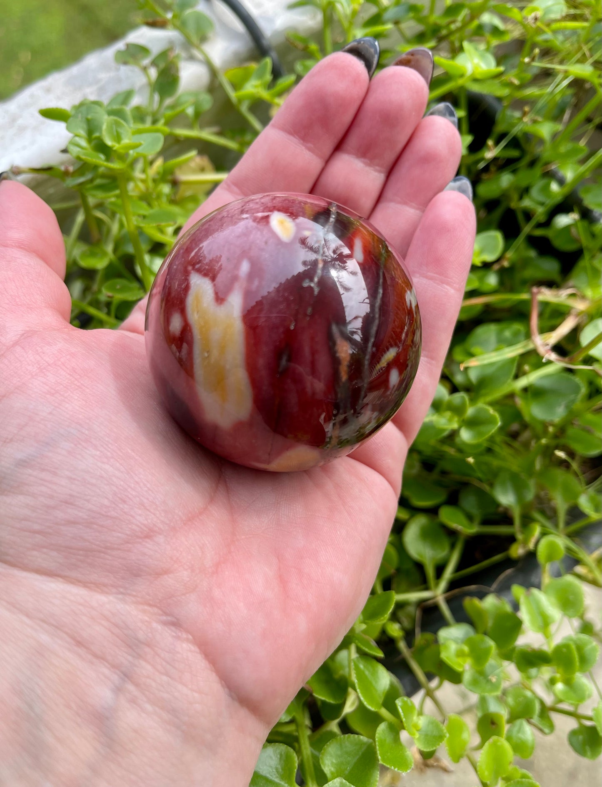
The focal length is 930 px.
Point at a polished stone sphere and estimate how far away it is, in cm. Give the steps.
Pixel: (283, 331)
Edge pixels: (278, 193), (287, 470)
Apparent size = sqrt((287 - 278)^2 + (470 - 193)^2) = 277 px
True size: about 6.6 cm
Depth = focal length * true size / apparent size = 930 * 6.6 / 277 = 22.2 cm
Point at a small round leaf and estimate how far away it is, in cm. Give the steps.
Pixel: (393, 748)
Edge pixels: (380, 724), (405, 773)
Apparent size = sqrt((405 - 380)^2 + (773 - 724)^2) = 55 px
True size: about 1.4 cm
Depth = focal length * true size / apparent size = 930 * 1.4 / 55 = 23.7 cm
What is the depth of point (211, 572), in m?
0.225
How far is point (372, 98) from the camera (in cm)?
28.7
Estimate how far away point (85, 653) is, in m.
0.216
